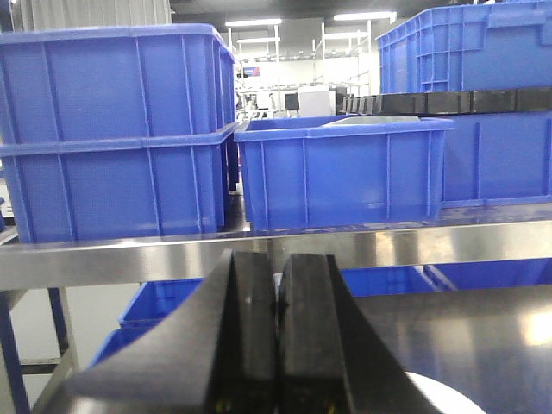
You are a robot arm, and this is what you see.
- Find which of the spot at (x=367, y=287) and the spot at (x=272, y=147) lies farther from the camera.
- Between the spot at (x=272, y=147) and the spot at (x=367, y=287), the one that lies farther from the camera is the spot at (x=367, y=287).
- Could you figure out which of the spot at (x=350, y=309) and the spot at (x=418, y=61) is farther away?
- Seen from the camera, of the spot at (x=350, y=309) and the spot at (x=418, y=61) the further one is the spot at (x=418, y=61).
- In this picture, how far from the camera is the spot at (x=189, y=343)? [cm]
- The scene depth at the spot at (x=189, y=343) is 7.1 cm.
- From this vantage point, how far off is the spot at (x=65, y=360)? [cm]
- From the lens, the spot at (x=65, y=360) is about 145.9 cm away.
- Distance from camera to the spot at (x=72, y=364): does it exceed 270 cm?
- Nope
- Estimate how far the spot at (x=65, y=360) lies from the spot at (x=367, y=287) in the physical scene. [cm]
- The distance of the spot at (x=367, y=287) from the spot at (x=65, y=360) is about 105.7 cm.
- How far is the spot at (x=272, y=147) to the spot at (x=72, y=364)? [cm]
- distance from the spot at (x=272, y=147) to the spot at (x=72, y=364) is roughly 125.4 cm
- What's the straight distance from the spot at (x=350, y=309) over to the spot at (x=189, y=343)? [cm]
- Measured point to point, the spot at (x=350, y=309) and the spot at (x=189, y=343) are 3.7 cm apart.
